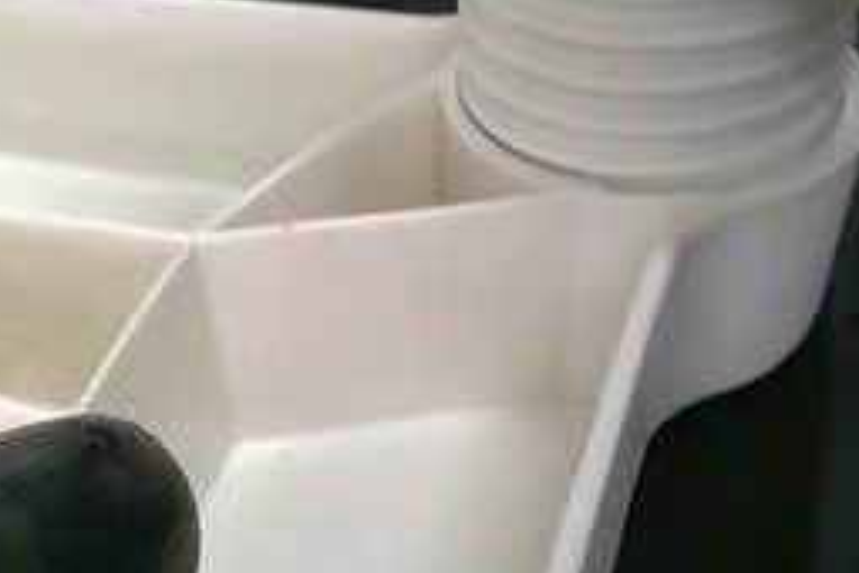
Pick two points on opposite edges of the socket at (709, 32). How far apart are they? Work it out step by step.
Real size: about 4.9 cm
Opposite edges: (459, 32), (853, 32)
Size in the image = 853 - 459 = 394 px
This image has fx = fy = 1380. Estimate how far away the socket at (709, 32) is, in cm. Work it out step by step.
Distance = focal length * real size / size in the image = 1380 * 4.9 / 394 = 17.2 cm
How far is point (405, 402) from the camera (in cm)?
18.4
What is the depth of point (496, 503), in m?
0.173
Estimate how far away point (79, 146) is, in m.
0.222
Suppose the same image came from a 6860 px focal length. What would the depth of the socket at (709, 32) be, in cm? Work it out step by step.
Distance = focal length * real size / size in the image = 6860 * 4.9 / 394 = 85.3 cm
